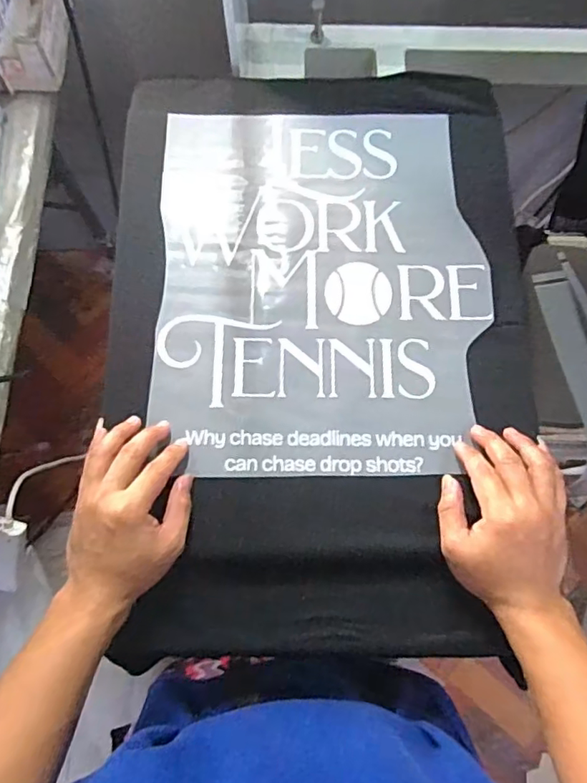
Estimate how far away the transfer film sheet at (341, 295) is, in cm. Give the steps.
Edge pixels: (319, 115), (319, 476)
Real span: about 35.8 cm
Apparent span = 476 - 115 = 361 px
Focal length: about 550 px
Depth = focal length * real span / apparent span = 550 * 35.8 / 361 = 54.5 cm
